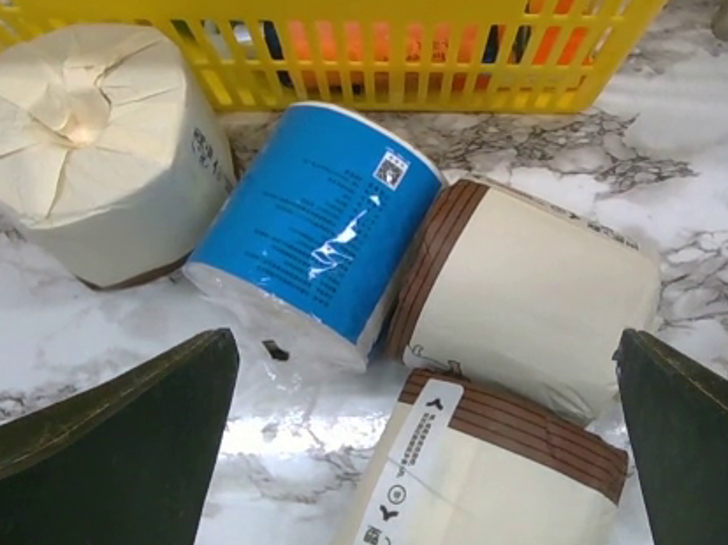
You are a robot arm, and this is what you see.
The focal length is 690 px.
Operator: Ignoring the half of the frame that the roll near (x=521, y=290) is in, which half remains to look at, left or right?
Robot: Left
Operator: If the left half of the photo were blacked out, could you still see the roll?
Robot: Yes
